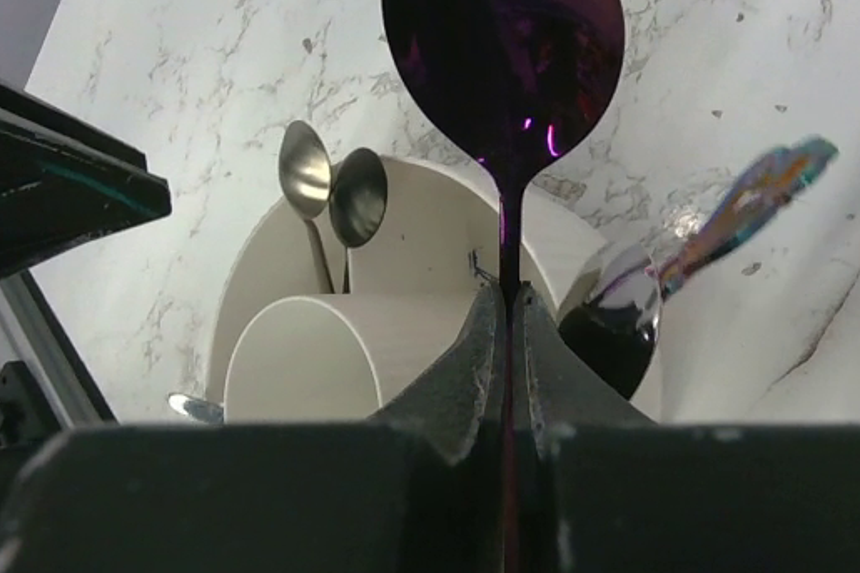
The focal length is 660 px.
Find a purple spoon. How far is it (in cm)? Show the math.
Position in the image: (503, 17)
Endpoints: (443, 132), (622, 53)
Apparent size = √((622 - 443)² + (132 - 53)²) = 196 px
True size ≈ 3.4 cm
Distance = focal length × true size / apparent size = 660 × 3.4 / 196 = 11.4 cm
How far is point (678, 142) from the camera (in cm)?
25.4
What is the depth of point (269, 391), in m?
0.194
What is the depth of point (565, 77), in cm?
11.2
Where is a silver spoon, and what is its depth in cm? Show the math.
Position in the image: (359, 187)
Endpoints: (358, 149), (358, 248)
Apparent size = 248 - 149 = 99 px
True size ≈ 3.1 cm
Distance = focal length × true size / apparent size = 660 × 3.1 / 99 = 20.7 cm
